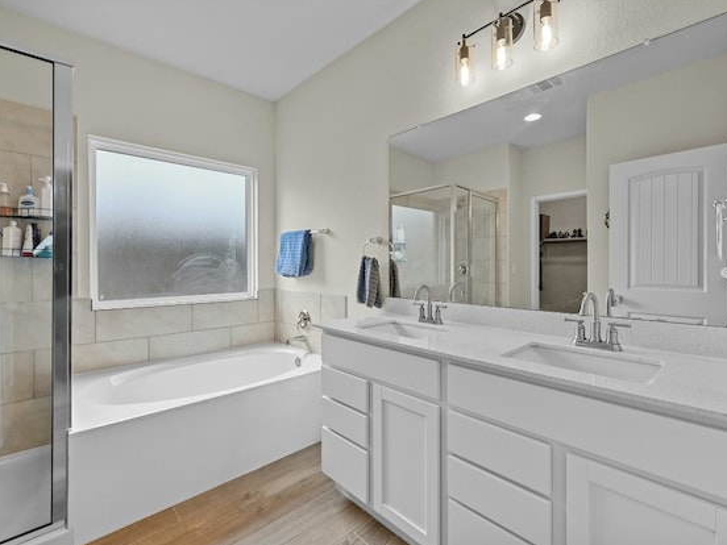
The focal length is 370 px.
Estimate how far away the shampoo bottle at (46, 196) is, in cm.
162.7
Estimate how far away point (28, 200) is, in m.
1.66
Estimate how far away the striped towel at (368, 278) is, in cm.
233.0
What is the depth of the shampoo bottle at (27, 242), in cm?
167.0
